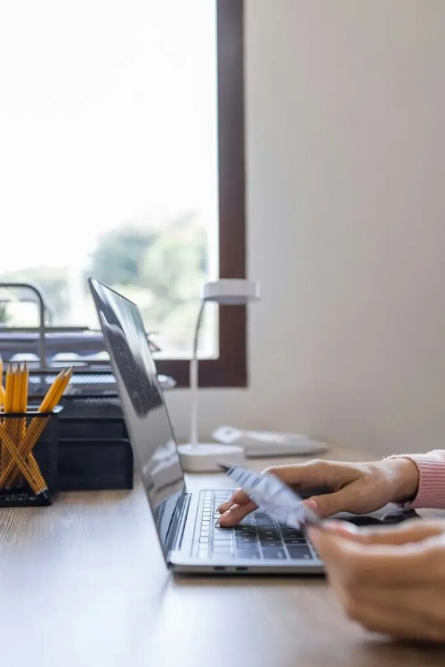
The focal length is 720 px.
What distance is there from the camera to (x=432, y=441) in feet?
5.74

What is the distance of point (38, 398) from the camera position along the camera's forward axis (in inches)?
43.4

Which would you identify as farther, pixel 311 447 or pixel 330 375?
pixel 330 375

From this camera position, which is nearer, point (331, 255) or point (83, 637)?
point (83, 637)

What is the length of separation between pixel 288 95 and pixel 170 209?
40 centimetres

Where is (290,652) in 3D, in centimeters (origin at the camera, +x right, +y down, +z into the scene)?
(4, 19, 44)

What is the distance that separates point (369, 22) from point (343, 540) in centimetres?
163

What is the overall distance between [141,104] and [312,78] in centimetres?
44

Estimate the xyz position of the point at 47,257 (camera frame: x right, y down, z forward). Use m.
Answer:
(-0.44, -0.19, 1.82)

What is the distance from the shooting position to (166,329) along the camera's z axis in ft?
5.92

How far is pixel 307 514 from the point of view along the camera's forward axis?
44 centimetres

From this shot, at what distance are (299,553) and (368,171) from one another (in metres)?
1.31

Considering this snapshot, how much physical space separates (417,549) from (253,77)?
154 cm

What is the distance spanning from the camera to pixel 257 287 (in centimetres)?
140

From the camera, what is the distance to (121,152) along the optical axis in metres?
1.85

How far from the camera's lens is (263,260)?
5.71 feet

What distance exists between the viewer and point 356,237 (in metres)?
1.75

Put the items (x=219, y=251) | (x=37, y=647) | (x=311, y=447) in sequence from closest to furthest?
(x=37, y=647), (x=311, y=447), (x=219, y=251)

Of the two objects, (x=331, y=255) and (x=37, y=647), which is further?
(x=331, y=255)

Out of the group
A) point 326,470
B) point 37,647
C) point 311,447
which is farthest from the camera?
point 311,447

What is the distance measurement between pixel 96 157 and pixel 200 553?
4.62 feet

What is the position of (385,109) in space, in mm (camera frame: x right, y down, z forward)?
(397, -547, 1769)

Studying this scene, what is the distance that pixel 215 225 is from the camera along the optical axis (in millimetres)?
1776
